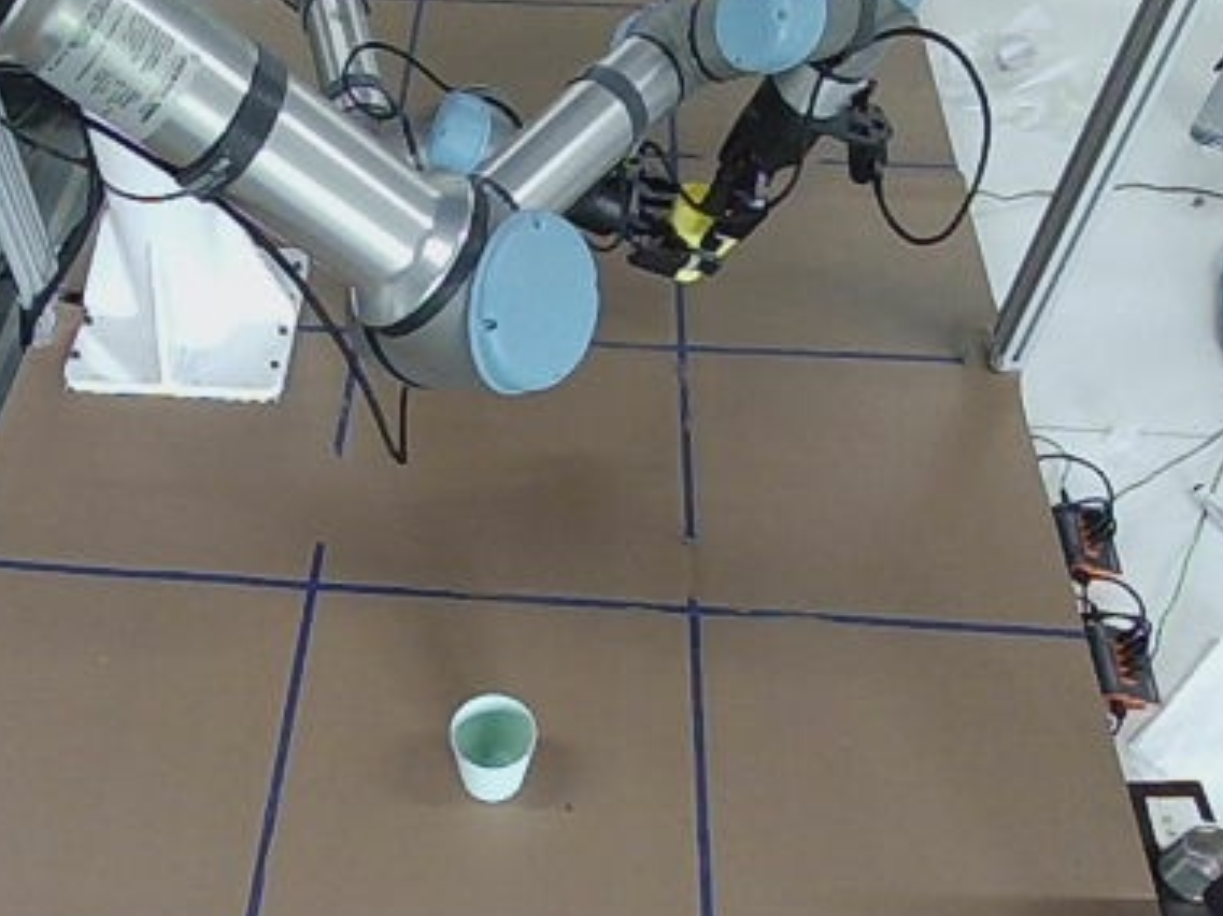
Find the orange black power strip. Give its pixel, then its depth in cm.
(1111, 620), 129.8 cm
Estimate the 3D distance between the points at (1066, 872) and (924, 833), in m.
0.125
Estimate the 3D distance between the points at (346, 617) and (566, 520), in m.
0.268
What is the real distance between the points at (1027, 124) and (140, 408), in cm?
148.7
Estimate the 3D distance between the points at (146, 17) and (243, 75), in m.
0.059
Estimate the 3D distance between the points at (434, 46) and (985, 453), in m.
1.084
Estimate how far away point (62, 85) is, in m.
0.635
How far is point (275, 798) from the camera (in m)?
1.115
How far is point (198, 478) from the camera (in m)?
1.342
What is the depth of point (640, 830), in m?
1.095
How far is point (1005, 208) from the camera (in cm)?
180.3
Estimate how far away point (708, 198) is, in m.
1.212
